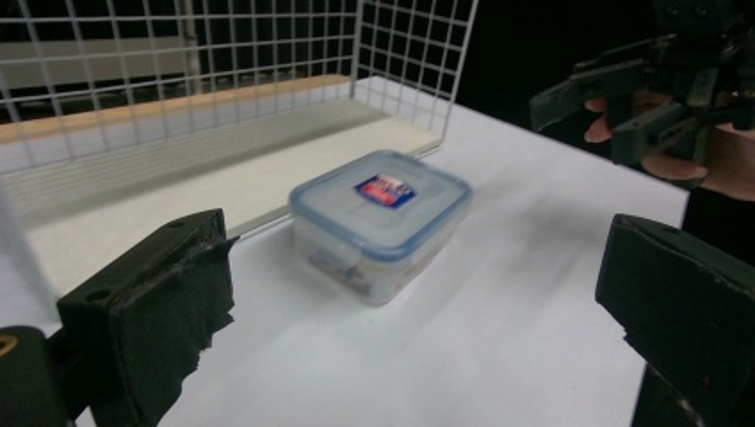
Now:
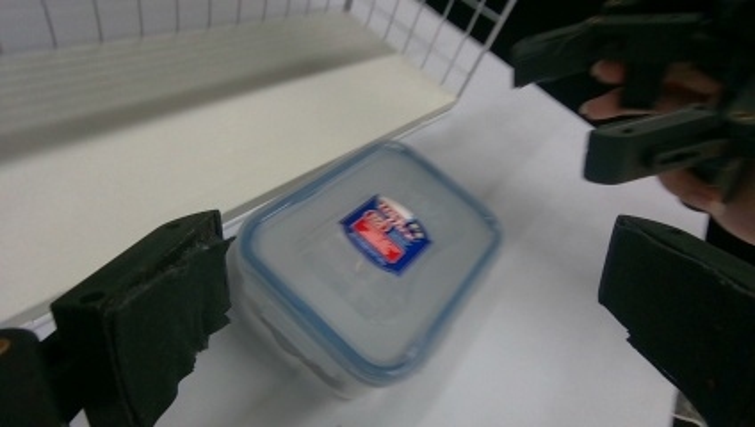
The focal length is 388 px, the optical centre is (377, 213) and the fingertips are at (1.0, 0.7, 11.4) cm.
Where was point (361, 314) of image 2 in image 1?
[372, 226]
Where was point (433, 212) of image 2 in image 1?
[418, 181]
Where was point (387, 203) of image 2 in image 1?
[384, 177]
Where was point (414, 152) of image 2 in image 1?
[401, 155]
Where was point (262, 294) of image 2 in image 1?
[308, 224]
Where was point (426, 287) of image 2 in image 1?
[415, 215]
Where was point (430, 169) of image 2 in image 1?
[414, 163]
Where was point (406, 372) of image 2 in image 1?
[405, 252]
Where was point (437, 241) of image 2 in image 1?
[421, 194]
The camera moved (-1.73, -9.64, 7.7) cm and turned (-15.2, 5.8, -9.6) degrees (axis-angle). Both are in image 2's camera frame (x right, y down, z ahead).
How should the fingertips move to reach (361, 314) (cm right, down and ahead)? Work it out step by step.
Match in image 1: (372, 226)
Lens distortion: small
Corrected for the turn = (372, 226) rotated by (15.2, -5.8, 9.6) degrees = (338, 117)
Shift in y = 117 − 314 = -197 px
Pixels from centre = 117 − 213 = -96 px
Depth = (focal length × move down − pixels from centre × move ahead) ÷ shift = (388 × (-9.64) − (-96) × 7.7) ÷ (-197) = (-3740.32 − (-739.2)) ÷ (-197) = -3001.12 ÷ (-197) = 15.2 cm
Right of the camera = (x − centre x) × depth ÷ focal length = (361 − 377) × 15.2 ÷ 388 = -0.6 cm
Down from the camera = (y − centre y) × depth ÷ focal length = (314 − 213) × 15.2 ÷ 388 = 4.0 cm
Offset = (right, down, depth) − fingertips = (-0.6, 4.0, 15.2) − (1.0, 0.7, 11.4) = (-1.6, 3.3, 3.8) cm
Would closing now pinch that exact spot? no
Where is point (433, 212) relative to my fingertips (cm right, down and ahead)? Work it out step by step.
Match in image 1: (418, 181)
Lens distortion: small
Corrected for the turn = (418, 181) rotated by (15.2, -5.8, 9.6) degrees = (394, 78)
Shift in y = 78 − 212 = -134 px
Pixels from centre = 78 − 213 = -135 px
Depth = (focal length × move down − pixels from centre × move ahead) ÷ shift = (388 × (-9.64) − (-135) × 7.7) ÷ (-134) = (-3740.32 − (-1039.5)) ÷ (-134) = -2700.82 ÷ (-134) = 20.2 cm
Right of the camera = (x − centre x) × depth ÷ focal length = (433 − 377) × 20.2 ÷ 388 = 2.9 cm
Down from the camera = (y − centre y) × depth ÷ focal length = (212 − 213) × 20.2 ÷ 388 = -0.1 cm
Offset = (right, down, depth) − fingertips = (2.9, -0.1, 20.2) − (1.0, 0.7, 11.4) = (1.9, -0.8, 8.8) cm
Would closing now pinch that exact spot? no
